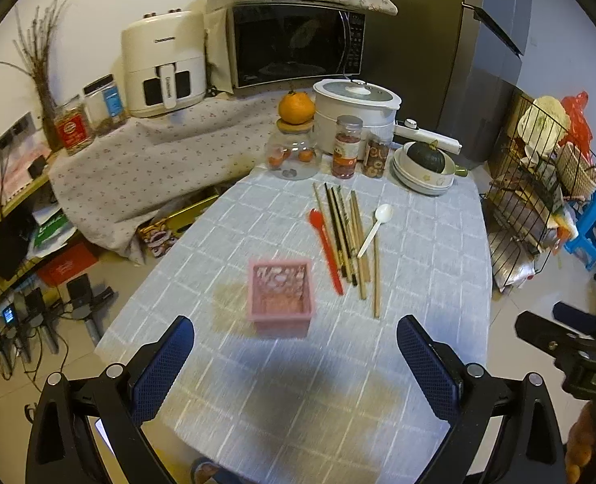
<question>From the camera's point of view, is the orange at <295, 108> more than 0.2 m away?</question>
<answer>yes</answer>
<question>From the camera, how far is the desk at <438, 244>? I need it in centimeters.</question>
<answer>Close to 46.1 cm.</answer>
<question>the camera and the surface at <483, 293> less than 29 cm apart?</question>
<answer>no</answer>
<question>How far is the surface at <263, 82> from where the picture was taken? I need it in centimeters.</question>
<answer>Estimated at 57.7 cm.</answer>
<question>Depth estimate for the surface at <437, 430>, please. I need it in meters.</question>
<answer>Close to 0.239 m.</answer>
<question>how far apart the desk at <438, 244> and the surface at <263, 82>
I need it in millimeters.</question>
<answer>Roughly 596 mm in a straight line.</answer>
